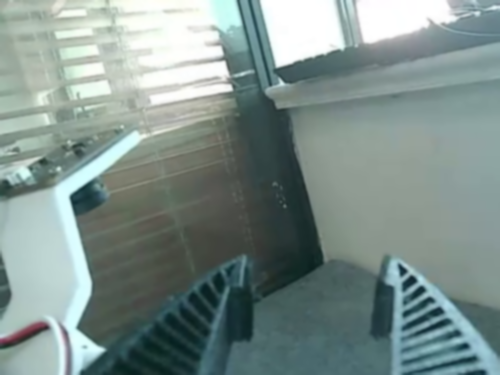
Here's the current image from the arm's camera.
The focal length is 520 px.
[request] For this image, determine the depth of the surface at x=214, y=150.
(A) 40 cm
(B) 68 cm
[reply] B
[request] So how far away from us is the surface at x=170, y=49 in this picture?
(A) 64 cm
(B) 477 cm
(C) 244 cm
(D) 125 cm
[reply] A
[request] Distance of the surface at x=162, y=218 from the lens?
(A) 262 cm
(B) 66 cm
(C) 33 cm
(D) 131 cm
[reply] B
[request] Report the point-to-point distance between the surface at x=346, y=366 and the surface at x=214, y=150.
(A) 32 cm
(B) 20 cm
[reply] A
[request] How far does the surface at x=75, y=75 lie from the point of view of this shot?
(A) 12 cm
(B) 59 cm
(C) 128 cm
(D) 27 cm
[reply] B
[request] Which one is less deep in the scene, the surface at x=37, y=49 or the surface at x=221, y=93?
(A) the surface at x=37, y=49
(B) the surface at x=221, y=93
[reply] A
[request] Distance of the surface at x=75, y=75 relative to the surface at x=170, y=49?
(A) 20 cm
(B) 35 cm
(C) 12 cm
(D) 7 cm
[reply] C
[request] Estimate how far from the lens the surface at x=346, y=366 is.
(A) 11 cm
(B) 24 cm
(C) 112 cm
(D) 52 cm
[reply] D
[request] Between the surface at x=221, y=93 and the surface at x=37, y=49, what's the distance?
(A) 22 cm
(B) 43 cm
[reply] A
